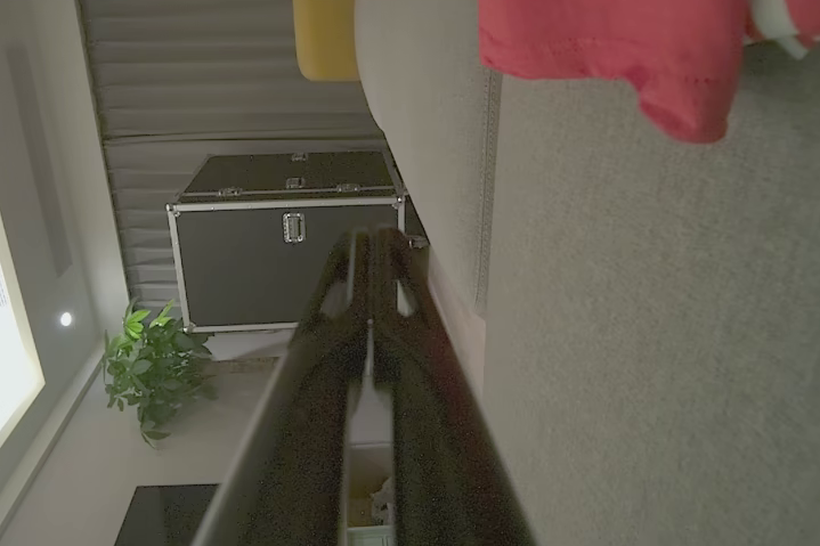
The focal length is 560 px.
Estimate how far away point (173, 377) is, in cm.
341.8
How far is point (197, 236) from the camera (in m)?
2.774
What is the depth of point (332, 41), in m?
2.753
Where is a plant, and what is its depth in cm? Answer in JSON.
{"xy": [154, 357], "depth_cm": 340.1}
